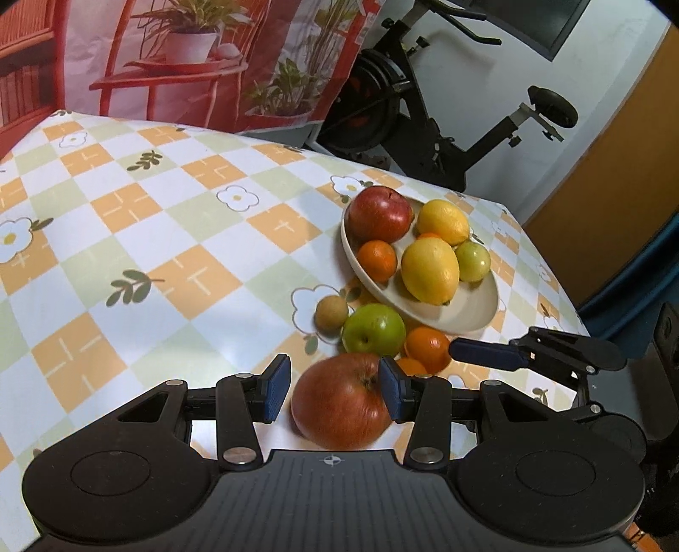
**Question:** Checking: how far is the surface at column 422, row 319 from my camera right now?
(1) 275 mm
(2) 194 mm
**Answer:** 1

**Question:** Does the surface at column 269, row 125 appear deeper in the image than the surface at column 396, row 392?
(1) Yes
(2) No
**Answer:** 1

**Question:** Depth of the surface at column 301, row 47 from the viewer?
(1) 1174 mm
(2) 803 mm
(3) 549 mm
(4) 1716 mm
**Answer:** 2

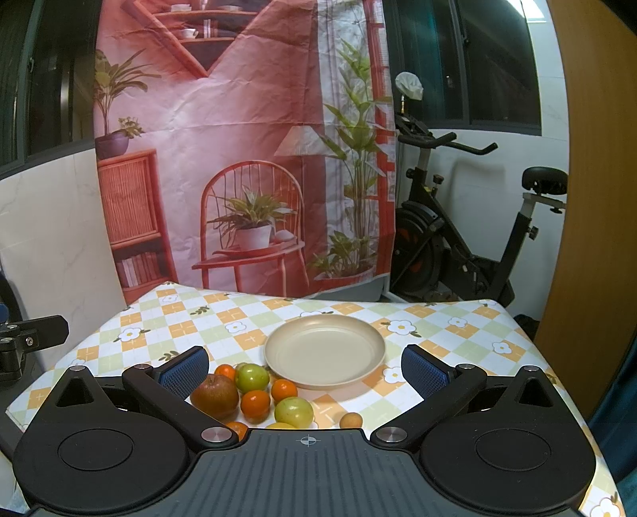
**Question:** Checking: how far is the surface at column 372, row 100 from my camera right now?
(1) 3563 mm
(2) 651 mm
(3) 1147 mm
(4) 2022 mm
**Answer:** 3

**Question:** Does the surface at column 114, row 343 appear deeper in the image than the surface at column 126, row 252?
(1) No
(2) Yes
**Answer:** 1

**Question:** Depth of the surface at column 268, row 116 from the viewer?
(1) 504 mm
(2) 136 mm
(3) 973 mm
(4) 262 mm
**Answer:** 3

